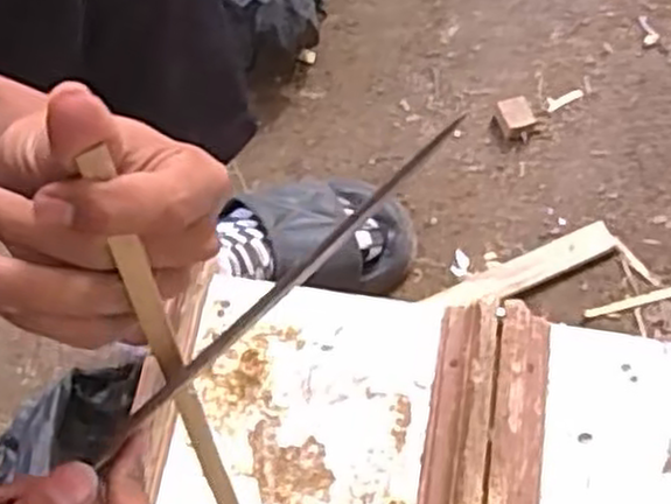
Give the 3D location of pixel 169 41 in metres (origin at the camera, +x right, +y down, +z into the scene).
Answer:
(-0.098, -0.125, 0.521)

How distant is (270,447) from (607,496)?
0.17m

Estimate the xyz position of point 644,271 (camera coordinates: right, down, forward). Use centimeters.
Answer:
(28.8, 1.8, 81.1)

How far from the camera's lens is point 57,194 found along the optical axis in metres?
0.28

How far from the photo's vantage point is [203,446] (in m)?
0.40

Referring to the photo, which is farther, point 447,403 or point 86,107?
point 447,403

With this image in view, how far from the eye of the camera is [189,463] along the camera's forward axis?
1.490 ft

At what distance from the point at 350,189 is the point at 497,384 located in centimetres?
42.0

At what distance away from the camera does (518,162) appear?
34.17 inches

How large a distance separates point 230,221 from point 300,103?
0.18 metres

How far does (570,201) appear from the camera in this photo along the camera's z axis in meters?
0.85

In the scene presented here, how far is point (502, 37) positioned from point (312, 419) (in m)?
0.60

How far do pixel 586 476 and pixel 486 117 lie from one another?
50.4 cm

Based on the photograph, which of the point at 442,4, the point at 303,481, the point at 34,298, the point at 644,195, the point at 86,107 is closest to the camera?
the point at 86,107

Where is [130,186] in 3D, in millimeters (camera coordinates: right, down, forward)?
(-66, -21, 281)

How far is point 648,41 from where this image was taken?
0.92m

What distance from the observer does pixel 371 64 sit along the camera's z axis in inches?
36.83

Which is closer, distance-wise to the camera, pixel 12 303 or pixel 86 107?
pixel 86 107

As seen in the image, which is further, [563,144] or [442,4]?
[442,4]

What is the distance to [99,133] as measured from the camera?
0.879 feet

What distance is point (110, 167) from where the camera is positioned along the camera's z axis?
0.918 ft

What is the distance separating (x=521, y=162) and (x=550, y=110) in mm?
73

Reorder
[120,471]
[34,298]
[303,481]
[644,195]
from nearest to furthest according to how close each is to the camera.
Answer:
[34,298] < [120,471] < [303,481] < [644,195]
